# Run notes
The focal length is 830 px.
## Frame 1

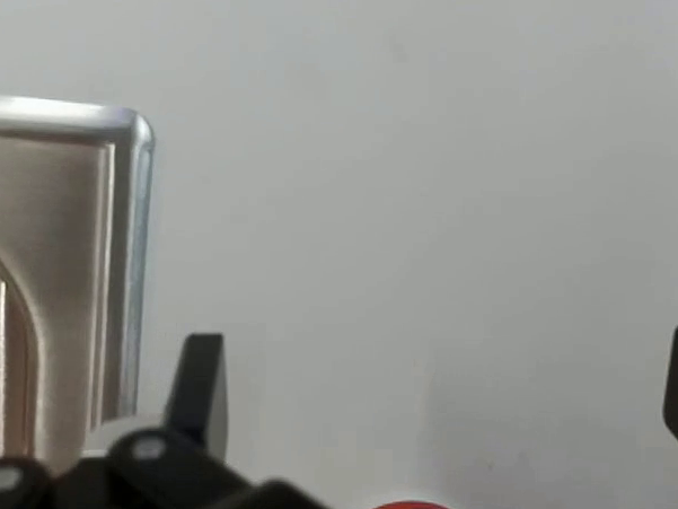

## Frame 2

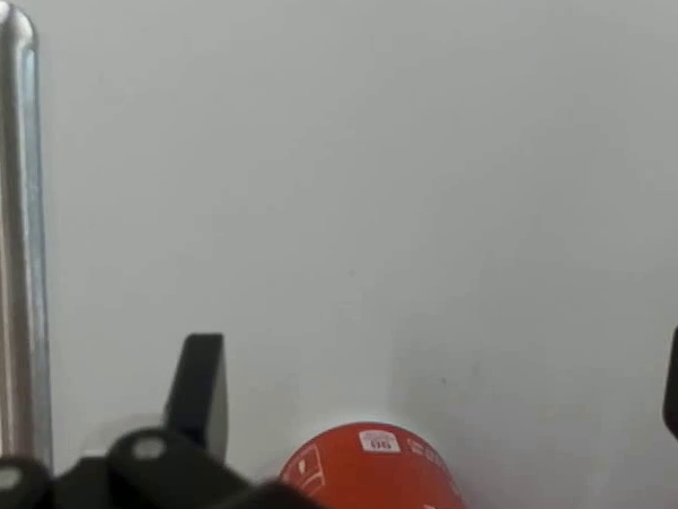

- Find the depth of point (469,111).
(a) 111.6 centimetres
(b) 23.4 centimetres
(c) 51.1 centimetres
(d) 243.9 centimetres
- b
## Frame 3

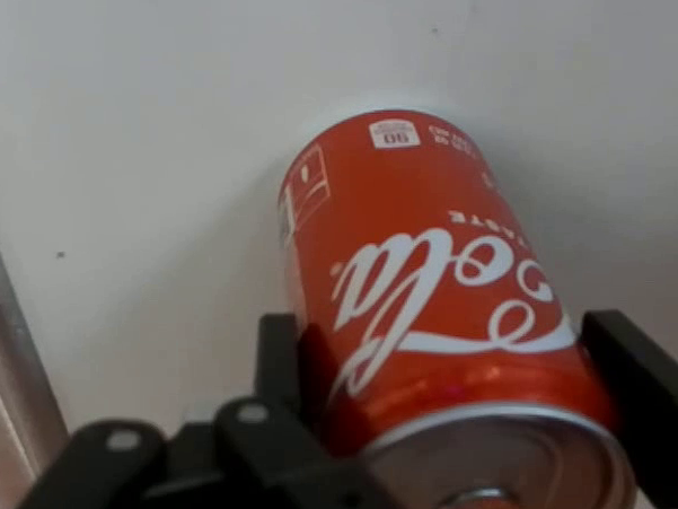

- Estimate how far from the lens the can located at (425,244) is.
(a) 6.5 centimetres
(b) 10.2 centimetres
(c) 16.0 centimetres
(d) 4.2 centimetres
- c
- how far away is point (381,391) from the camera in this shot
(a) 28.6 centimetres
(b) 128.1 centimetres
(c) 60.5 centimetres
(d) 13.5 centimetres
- d
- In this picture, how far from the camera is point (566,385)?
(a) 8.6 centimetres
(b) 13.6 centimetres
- b
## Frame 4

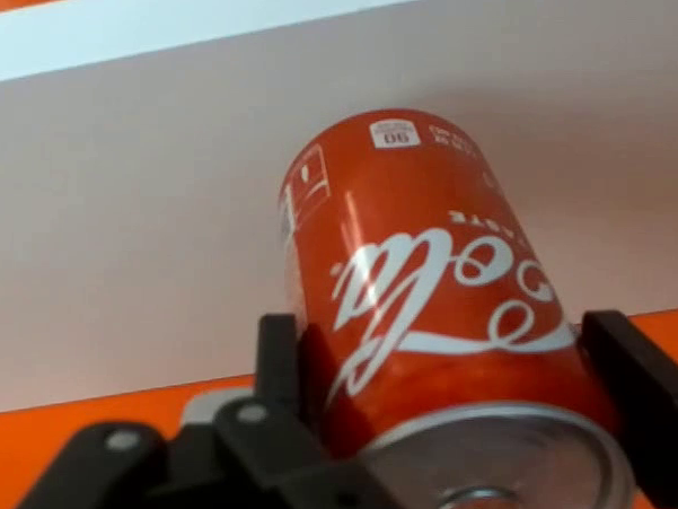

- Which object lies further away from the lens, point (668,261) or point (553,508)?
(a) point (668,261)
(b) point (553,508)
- a
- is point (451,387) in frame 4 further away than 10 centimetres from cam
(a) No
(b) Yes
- b
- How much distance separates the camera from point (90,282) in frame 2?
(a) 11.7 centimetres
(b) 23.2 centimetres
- b
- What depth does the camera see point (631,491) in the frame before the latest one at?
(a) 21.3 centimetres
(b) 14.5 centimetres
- b
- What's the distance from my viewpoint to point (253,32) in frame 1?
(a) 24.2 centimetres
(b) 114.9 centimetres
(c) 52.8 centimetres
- a
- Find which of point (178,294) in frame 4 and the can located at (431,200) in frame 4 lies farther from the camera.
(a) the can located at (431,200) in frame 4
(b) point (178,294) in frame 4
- b
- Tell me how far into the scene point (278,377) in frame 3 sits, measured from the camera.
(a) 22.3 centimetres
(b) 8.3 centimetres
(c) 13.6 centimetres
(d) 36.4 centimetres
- c
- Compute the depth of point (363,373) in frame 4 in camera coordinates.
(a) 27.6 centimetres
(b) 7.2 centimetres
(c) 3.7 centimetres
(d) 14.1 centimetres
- d
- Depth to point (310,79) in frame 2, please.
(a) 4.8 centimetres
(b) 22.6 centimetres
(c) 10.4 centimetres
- b
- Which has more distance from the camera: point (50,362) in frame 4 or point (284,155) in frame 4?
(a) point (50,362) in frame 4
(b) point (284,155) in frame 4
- a
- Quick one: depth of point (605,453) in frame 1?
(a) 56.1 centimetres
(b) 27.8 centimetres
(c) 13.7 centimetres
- b
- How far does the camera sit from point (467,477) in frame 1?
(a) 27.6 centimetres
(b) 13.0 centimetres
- a
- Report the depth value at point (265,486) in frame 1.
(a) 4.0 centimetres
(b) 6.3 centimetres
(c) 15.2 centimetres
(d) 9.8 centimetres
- d
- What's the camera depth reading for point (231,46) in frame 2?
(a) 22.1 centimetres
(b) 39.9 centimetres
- a
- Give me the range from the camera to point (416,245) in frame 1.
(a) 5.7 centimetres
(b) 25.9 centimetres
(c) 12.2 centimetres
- b
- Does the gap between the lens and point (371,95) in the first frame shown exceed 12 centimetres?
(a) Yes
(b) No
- a
